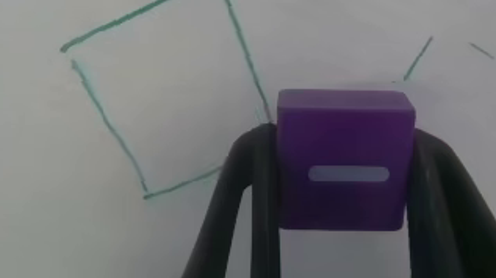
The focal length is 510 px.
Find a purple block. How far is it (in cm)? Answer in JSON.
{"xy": [343, 128], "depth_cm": 10.7}
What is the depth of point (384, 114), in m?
0.106
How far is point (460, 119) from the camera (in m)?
0.152
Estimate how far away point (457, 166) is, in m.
0.104
